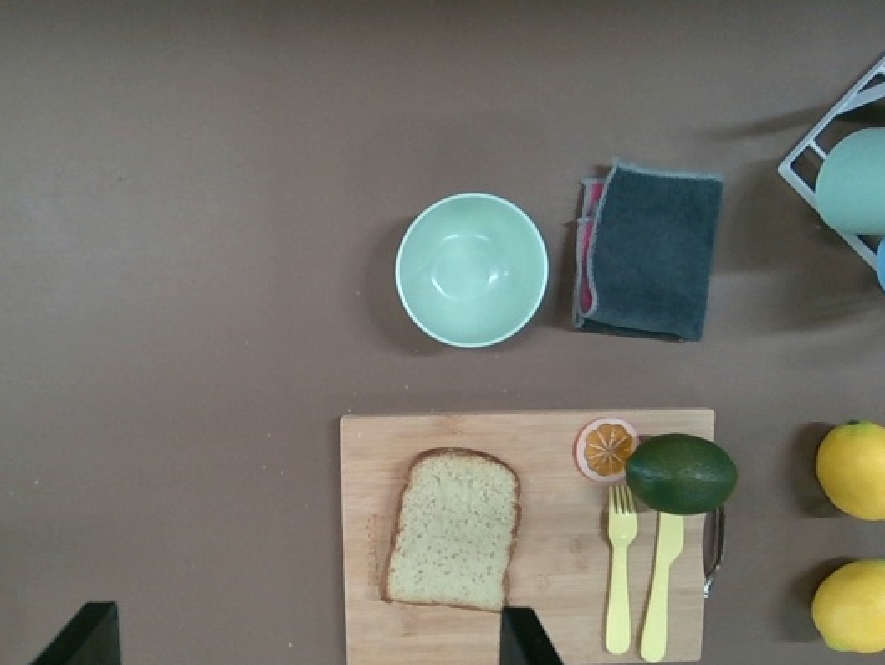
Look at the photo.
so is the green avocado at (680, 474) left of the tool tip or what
No
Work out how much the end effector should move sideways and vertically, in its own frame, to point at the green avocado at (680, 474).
Right 10.6 inches and down 2.0 inches
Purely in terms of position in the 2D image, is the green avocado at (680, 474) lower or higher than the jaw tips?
Higher
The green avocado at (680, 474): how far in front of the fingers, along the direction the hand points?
13.5 inches
